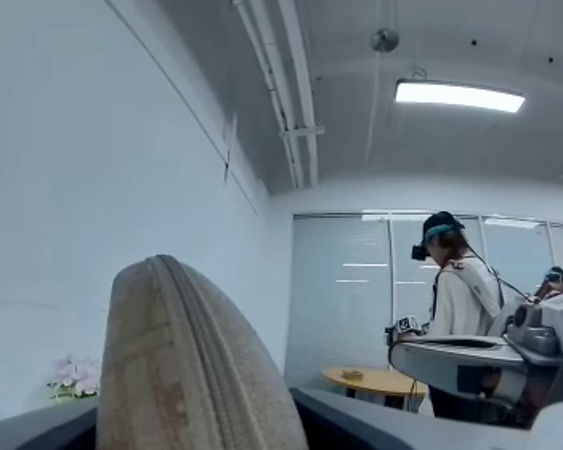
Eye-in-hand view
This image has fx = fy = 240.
In this photo, does the spot at 344,231 lie less than 5 m from the point the shot was taken from? -> yes
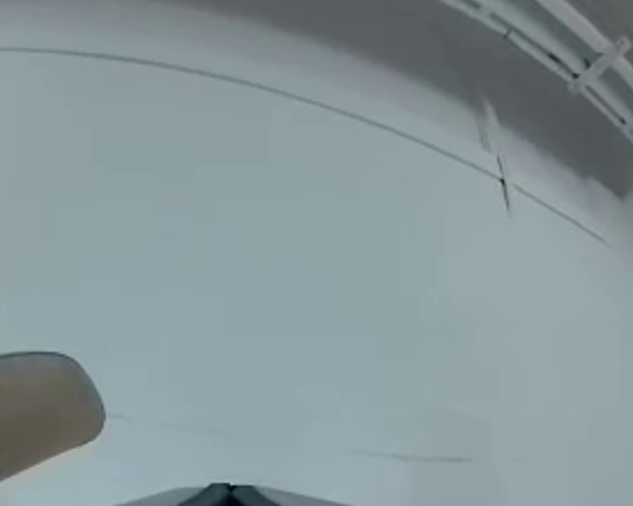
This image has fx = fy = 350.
In this photo, does the spot at 238,178 lie less than 1.8 m from the point the shot was taken from? -> yes
